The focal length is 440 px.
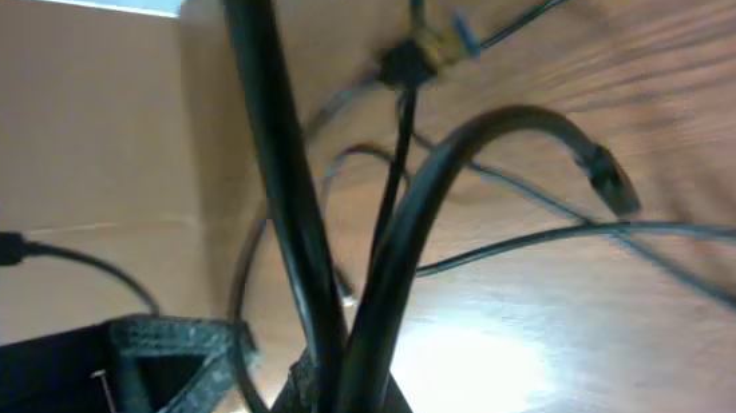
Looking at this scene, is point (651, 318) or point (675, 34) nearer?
point (675, 34)

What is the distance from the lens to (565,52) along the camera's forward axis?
0.858 ft

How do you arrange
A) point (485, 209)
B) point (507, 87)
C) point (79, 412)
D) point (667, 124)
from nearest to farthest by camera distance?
point (79, 412) < point (667, 124) < point (507, 87) < point (485, 209)

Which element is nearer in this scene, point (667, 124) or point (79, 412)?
point (79, 412)

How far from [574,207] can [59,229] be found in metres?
0.80

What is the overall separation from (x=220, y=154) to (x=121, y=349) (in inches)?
23.45

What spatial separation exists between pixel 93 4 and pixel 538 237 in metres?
0.90

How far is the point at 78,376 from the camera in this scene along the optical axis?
180 millimetres

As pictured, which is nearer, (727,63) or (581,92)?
(727,63)

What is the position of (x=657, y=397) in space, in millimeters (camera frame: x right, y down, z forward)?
(157, 104, 243)

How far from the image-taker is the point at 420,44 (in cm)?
35.0

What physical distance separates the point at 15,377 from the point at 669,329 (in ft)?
0.99

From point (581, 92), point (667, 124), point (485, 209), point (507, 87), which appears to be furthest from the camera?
point (485, 209)

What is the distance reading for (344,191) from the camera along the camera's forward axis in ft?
1.50

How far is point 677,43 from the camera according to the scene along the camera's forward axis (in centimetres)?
21.8

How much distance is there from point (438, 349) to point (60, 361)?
0.28 metres

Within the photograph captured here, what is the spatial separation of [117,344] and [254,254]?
1.569ft

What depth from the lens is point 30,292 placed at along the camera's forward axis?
69.1 cm

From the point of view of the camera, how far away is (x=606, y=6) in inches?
9.47

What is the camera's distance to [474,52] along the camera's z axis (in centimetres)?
31.2

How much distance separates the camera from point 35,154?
2.332ft

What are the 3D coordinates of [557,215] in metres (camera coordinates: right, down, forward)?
(0.118, 0.006, 0.276)

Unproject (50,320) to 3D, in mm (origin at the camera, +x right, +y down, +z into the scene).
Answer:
(-536, 192, 704)
